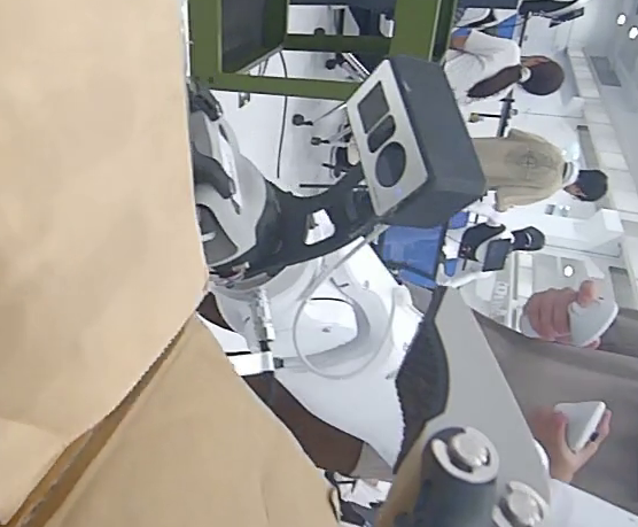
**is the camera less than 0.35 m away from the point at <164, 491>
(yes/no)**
Yes.

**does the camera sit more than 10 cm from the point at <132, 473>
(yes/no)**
Yes.

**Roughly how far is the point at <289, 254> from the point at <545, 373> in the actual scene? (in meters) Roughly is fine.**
0.74 m.

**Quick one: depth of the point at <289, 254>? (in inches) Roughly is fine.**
12 in.

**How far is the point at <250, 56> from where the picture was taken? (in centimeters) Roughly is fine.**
105 cm.

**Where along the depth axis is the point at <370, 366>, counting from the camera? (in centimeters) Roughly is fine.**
41 cm.

